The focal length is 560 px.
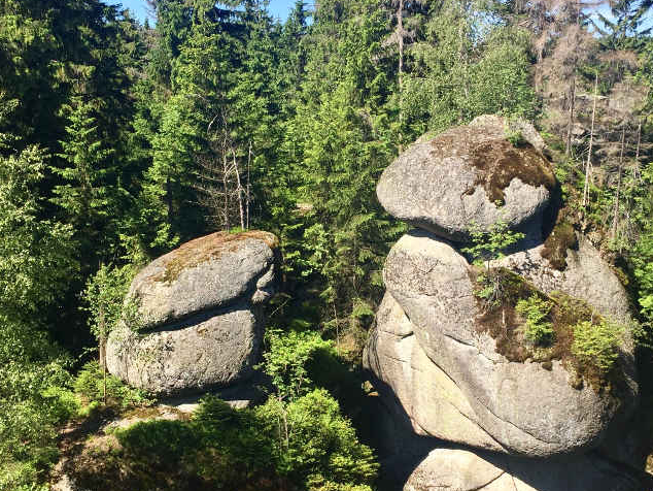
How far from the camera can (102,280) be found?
1570 cm

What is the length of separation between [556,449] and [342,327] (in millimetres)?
9278

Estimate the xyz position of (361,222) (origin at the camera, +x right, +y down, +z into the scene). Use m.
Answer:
(1.28, -0.82, 20.47)

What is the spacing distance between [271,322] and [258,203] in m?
5.26

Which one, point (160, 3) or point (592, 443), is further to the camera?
point (160, 3)

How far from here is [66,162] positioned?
21.6 meters

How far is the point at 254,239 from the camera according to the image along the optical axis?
17.1m

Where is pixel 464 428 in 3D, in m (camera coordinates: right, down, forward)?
(4.27, 5.68, 16.89)

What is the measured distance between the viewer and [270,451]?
1442 cm

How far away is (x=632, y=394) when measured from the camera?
15676mm

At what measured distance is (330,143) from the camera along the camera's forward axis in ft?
69.4

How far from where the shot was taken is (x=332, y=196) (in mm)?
21452

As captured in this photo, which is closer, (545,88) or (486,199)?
(486,199)

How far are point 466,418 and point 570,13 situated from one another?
15.5 m

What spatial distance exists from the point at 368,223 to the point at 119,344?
9.61 metres

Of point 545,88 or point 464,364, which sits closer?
point 464,364

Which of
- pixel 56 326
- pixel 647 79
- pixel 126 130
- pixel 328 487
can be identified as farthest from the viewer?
pixel 647 79

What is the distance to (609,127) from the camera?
21.7 metres

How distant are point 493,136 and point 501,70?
4371 mm

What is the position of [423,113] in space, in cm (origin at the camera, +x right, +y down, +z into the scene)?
(432, -575, 2499)

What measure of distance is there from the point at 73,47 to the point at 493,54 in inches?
643

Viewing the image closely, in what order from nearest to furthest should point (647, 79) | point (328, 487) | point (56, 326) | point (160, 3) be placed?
point (328, 487), point (56, 326), point (647, 79), point (160, 3)

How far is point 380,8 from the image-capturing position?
98.6ft
